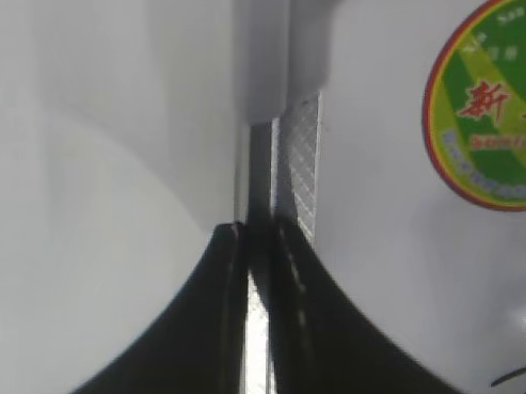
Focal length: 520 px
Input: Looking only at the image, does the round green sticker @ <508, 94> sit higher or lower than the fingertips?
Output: higher
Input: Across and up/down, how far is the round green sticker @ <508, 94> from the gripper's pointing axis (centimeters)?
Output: 5.7 centimeters to the right / 3.9 centimeters up
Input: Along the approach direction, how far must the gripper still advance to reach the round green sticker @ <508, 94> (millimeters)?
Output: 18 millimeters
